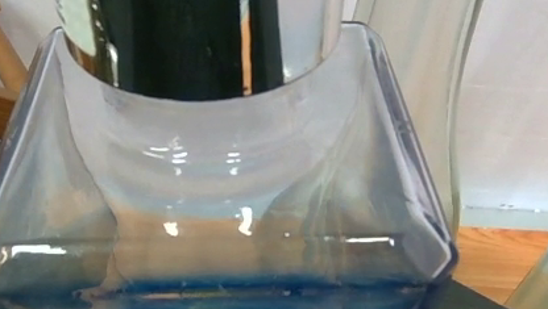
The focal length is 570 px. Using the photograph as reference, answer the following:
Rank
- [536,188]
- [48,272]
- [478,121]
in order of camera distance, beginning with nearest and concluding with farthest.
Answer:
1. [48,272]
2. [478,121]
3. [536,188]

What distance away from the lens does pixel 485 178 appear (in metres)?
0.420

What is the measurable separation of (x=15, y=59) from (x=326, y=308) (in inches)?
9.29

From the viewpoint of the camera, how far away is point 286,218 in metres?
0.071

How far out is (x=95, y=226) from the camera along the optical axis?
0.224 ft

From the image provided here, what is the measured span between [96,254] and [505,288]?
0.367 m

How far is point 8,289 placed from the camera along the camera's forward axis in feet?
0.212

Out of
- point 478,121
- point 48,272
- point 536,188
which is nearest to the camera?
point 48,272

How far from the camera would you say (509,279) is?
0.385 meters

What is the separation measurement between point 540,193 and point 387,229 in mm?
405

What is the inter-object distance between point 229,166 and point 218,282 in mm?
16

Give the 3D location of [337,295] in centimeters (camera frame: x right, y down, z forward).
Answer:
(0.7, 1.7, 6.8)

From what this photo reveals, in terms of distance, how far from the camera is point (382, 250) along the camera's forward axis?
69 mm

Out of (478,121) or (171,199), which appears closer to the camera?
(171,199)

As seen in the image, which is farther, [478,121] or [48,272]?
[478,121]

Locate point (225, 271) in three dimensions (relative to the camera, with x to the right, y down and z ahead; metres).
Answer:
(-0.006, 0.013, 0.065)

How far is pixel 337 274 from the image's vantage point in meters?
0.067

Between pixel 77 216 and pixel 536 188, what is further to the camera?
pixel 536 188

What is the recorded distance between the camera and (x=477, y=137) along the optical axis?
390mm

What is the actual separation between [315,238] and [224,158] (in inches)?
0.62

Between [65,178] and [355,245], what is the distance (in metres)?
0.038

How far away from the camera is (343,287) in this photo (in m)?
0.067

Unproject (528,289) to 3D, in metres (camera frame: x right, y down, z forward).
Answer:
(0.116, 0.062, 0.264)
